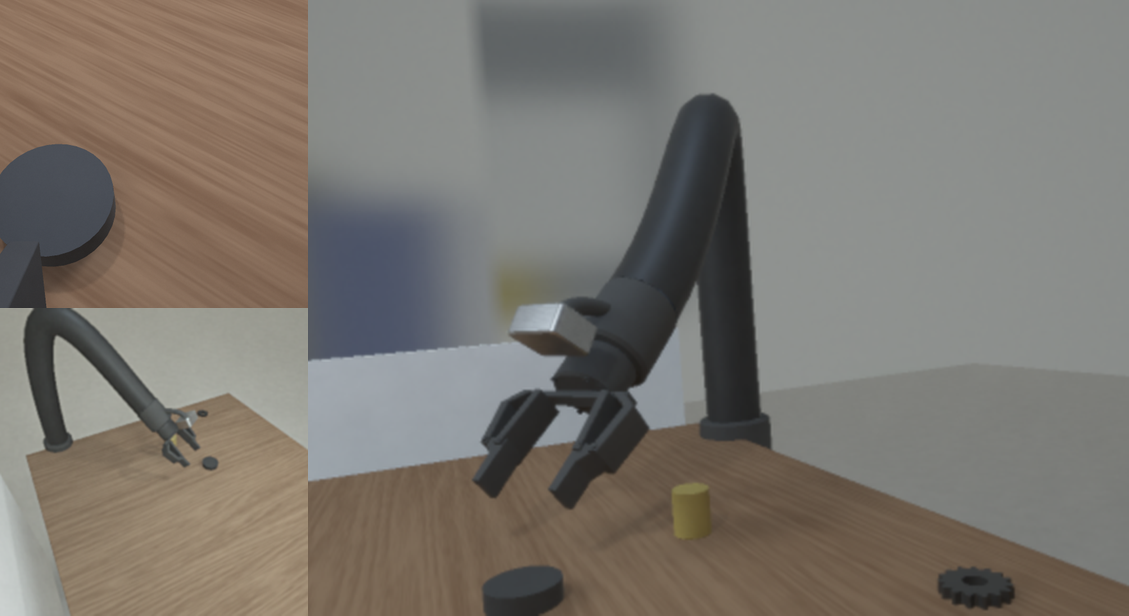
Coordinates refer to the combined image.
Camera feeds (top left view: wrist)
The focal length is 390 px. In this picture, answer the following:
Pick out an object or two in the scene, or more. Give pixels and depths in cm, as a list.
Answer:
- cap [55, 203]: 14.4 cm

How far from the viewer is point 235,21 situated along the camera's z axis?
219 mm

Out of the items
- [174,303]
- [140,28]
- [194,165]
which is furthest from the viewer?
[140,28]

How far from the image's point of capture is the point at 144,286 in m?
0.142

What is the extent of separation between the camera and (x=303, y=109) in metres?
0.186

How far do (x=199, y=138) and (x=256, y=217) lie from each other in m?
0.043

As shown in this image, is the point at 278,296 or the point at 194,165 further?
the point at 194,165

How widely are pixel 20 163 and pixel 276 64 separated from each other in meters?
0.136

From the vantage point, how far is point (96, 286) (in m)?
0.141

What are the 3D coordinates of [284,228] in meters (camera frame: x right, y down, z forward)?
(0.052, 0.030, 0.155)

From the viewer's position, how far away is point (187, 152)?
173 mm

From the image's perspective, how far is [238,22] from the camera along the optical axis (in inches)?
8.60

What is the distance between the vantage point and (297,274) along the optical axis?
14.5 cm

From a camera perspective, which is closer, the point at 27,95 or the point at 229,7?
the point at 27,95

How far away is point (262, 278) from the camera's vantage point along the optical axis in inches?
5.68

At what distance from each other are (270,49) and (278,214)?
0.095 metres

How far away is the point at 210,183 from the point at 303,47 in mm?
100

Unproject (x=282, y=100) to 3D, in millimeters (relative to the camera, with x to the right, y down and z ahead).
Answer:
(63, -26, 189)
